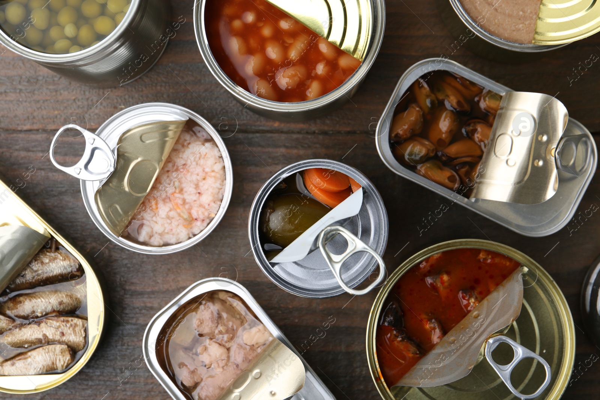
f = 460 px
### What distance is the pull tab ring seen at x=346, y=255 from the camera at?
20.0 centimeters

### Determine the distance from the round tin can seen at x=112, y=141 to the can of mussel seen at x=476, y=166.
18.5 centimeters

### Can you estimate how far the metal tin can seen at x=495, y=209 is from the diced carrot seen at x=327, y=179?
8.5 centimeters

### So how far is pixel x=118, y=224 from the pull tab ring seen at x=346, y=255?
11.6 centimeters

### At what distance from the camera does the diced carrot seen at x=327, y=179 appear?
22.8 centimeters

